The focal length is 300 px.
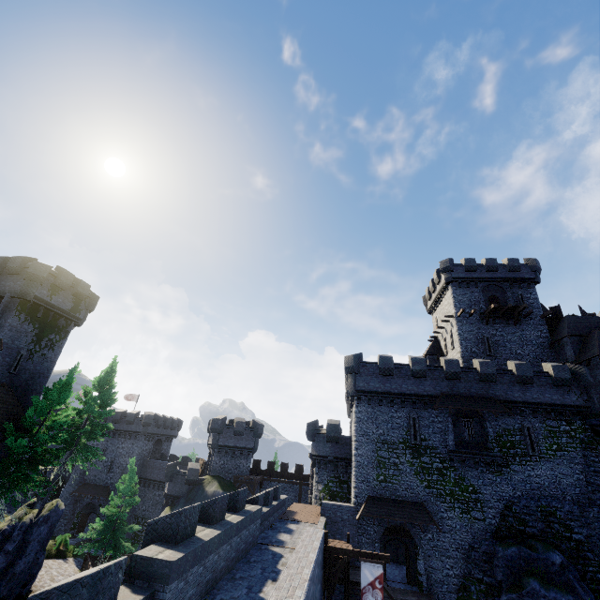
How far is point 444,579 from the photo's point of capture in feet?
72.7

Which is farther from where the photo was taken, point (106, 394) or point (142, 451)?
point (142, 451)

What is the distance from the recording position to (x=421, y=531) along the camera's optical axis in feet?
75.2

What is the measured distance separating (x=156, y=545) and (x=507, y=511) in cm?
2642

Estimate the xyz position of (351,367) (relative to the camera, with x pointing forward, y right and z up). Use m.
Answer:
(29.47, 5.02, -6.58)

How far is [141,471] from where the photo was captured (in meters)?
48.2

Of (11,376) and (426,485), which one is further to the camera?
(11,376)

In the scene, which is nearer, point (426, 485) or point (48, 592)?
point (48, 592)

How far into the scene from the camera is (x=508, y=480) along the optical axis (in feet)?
79.7

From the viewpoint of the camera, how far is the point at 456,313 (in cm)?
3697

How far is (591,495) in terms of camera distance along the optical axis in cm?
2308

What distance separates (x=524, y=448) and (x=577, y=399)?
640cm

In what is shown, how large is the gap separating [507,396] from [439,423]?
6.52 m

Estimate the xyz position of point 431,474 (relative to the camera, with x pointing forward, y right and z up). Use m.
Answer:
(25.19, 11.06, -14.68)

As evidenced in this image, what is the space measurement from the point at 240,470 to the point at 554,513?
3215 centimetres

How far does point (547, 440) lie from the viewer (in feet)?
82.6

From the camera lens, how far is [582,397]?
2588 cm

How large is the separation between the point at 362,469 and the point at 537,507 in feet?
43.5

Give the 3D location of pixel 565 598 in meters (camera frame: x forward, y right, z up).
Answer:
(18.16, 16.09, -18.07)

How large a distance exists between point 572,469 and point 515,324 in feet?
51.7

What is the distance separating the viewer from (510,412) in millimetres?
25250

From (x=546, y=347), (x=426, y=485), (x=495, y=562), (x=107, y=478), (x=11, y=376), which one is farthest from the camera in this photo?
(x=107, y=478)

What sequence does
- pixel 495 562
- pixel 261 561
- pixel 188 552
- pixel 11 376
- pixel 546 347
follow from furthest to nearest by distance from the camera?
pixel 546 347, pixel 11 376, pixel 495 562, pixel 261 561, pixel 188 552
